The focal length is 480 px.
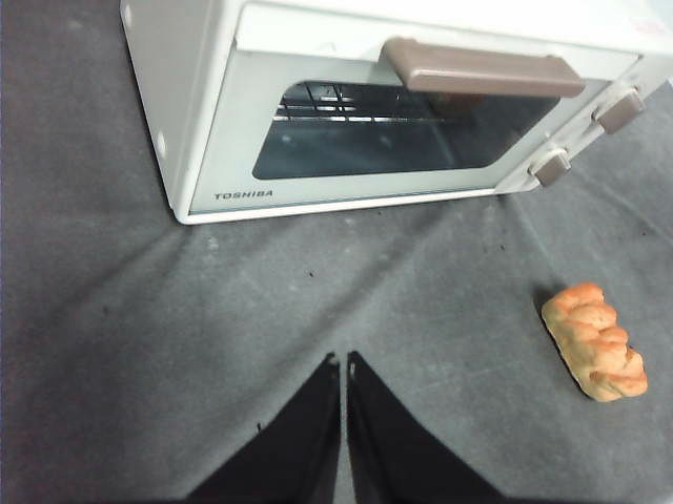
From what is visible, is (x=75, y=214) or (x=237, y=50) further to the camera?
(x=75, y=214)

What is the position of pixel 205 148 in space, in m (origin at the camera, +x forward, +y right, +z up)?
(0.264, -0.077, 0.058)

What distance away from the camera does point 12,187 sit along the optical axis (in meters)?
0.319

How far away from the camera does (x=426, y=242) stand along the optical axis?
1.465 feet

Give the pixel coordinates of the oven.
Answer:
(400, 105)

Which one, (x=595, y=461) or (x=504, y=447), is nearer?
(x=504, y=447)

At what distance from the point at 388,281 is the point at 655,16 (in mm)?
293

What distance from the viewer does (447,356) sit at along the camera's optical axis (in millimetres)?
390

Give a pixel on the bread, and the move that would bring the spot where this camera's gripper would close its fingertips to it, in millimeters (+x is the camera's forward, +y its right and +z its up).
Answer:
(594, 340), offset (274, 212, -48)

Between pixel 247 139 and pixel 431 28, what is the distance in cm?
11.3

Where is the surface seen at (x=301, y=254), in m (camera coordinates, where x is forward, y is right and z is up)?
(0.385, -0.035, -0.002)

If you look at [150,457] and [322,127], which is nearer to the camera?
[150,457]

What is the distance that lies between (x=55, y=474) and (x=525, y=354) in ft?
1.177

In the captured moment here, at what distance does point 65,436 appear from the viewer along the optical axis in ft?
0.865

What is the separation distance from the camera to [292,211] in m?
0.365

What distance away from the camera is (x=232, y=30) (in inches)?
7.91

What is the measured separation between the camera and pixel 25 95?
357mm

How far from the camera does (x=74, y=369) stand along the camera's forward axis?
11.07 inches

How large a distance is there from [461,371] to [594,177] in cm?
38.1
